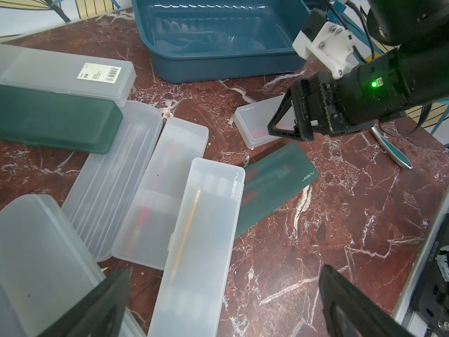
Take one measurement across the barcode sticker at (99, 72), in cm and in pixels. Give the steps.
True span: about 5.6 cm
Endpoints: (81, 70), (118, 75)
Span in the image = sqrt((118 - 81)^2 + (75 - 70)^2) = 37 px
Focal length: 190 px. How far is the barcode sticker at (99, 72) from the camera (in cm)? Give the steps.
Distance = focal length * true span / span in the image = 190 * 5.6 / 37 = 28.8 cm
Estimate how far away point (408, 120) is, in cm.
44.4
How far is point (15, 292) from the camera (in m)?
0.190
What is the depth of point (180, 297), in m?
0.212
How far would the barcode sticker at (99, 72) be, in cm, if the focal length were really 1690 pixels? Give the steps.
Distance = focal length * true span / span in the image = 1690 * 5.6 / 37 = 255.8 cm
